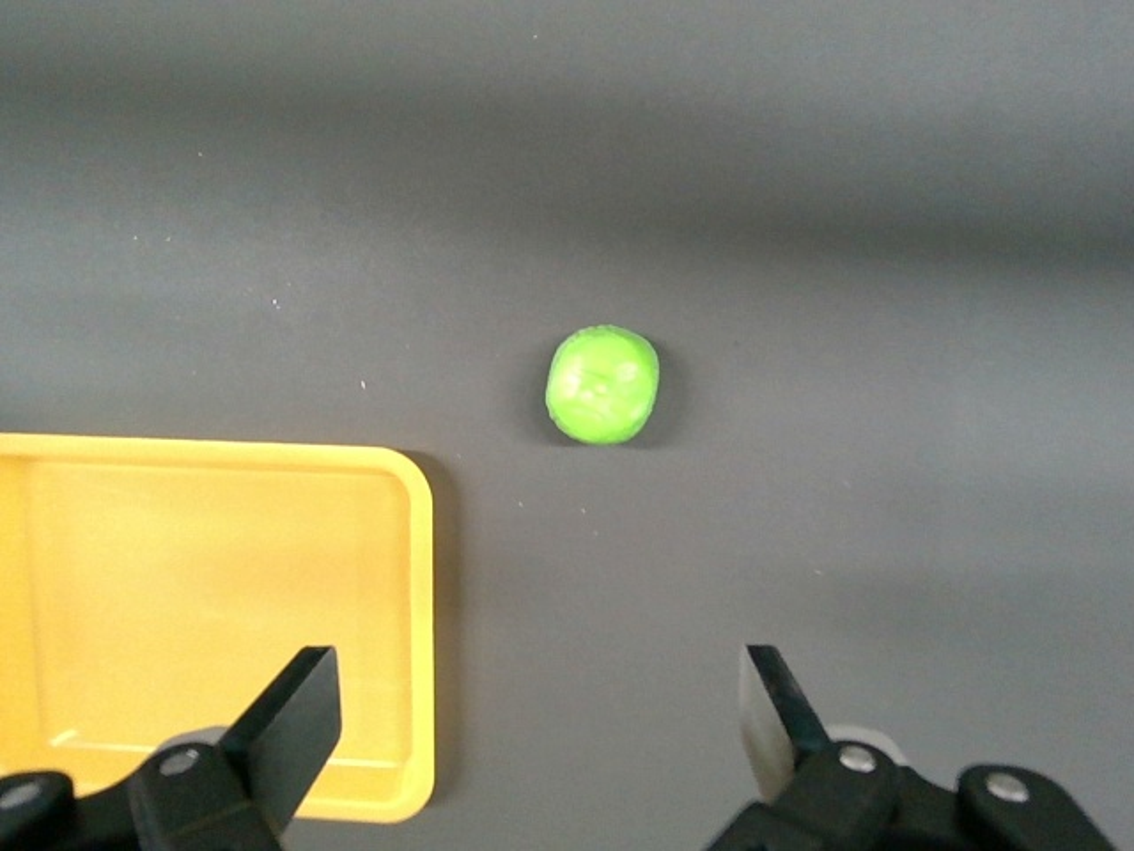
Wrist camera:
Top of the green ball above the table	2.8 inches
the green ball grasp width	2.4 inches
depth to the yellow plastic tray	19.3 inches
